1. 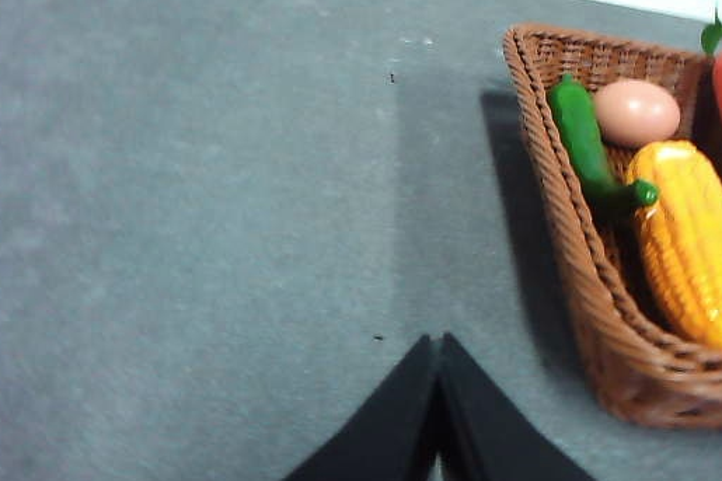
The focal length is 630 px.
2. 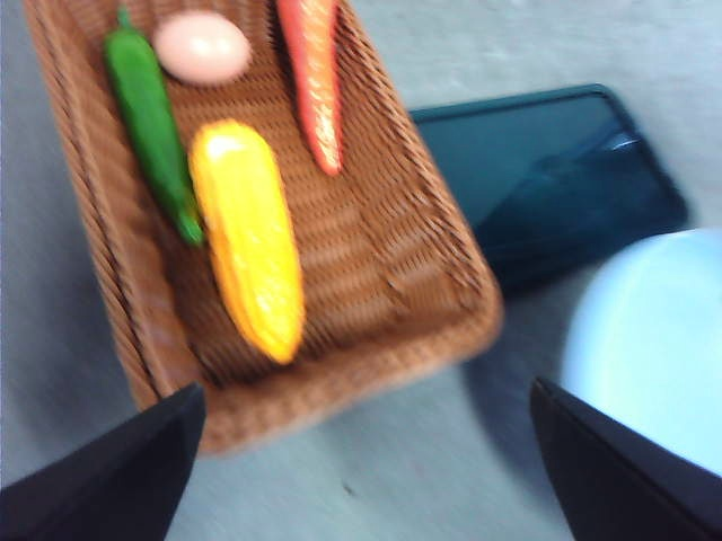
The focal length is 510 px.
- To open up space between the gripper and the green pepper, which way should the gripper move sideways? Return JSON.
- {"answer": "right"}
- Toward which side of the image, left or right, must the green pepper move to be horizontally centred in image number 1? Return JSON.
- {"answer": "left"}
